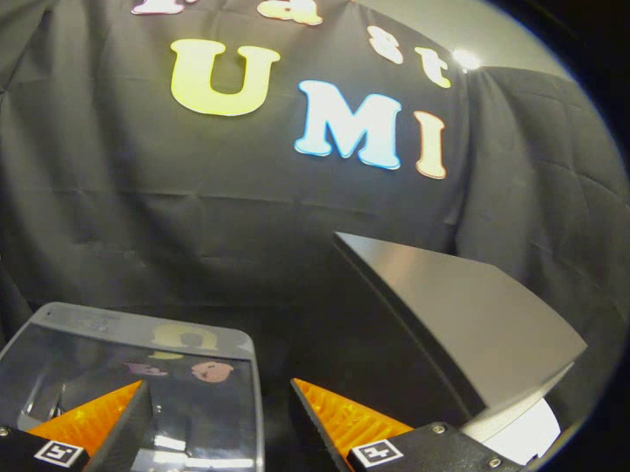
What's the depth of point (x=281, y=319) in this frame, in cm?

It's about 91.4 cm away.

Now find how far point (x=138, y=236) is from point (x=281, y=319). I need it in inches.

It comes to 21.7 in.

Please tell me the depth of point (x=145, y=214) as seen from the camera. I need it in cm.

I'd say 67.1 cm.

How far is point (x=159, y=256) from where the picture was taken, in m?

The camera is 0.709 m from point (x=159, y=256).

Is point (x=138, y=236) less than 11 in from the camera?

no

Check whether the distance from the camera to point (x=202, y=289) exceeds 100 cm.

no

